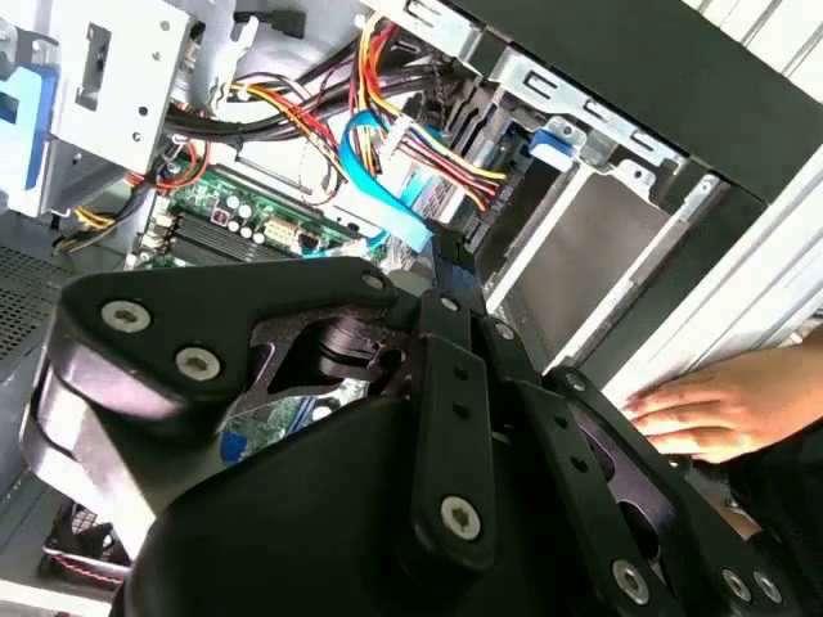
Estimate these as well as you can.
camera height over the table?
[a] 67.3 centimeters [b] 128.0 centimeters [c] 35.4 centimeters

c

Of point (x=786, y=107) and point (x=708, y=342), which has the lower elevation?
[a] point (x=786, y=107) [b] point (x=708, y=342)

b

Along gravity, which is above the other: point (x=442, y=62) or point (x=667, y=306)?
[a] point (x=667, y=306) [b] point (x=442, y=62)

a

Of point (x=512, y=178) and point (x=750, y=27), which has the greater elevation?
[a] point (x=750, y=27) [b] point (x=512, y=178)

b

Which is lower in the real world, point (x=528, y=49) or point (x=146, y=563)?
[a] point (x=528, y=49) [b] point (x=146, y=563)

a

